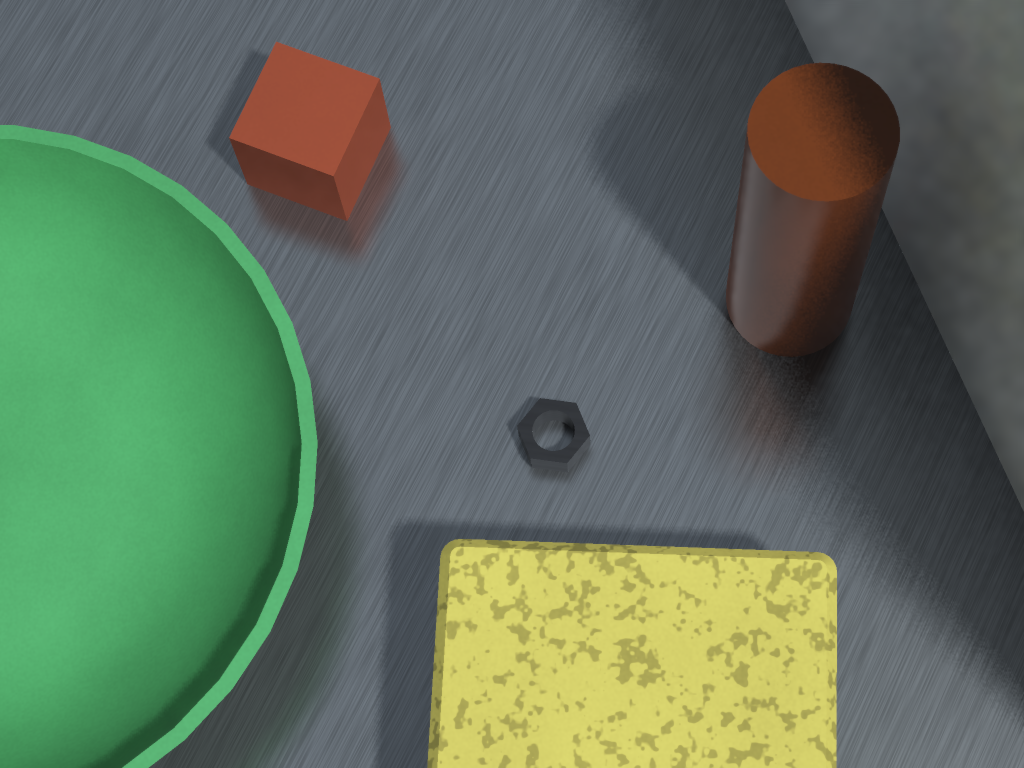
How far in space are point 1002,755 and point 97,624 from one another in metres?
0.18

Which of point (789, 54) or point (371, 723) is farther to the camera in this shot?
point (789, 54)

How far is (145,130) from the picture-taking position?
47.1cm

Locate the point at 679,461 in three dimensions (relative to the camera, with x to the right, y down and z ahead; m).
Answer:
(0.034, 0.016, 0.442)

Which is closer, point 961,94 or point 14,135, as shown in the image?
point 961,94

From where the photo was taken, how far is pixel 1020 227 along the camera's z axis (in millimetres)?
375

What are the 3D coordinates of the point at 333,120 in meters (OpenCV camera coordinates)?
(-0.036, -0.054, 0.444)

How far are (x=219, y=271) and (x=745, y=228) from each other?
0.345 ft

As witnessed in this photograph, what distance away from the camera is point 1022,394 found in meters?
0.41

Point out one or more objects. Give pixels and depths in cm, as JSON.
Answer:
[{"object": "cylinder", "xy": [808, 205], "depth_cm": 37.5}]

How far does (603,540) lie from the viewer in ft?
1.44

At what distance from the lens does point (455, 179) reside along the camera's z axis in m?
0.46

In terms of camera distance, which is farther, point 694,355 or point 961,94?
point 694,355

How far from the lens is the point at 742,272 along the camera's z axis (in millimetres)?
422

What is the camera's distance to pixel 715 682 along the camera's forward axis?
0.39 metres

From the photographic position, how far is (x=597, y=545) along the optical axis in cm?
40.2

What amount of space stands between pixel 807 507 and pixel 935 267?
0.05m

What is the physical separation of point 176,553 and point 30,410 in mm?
44
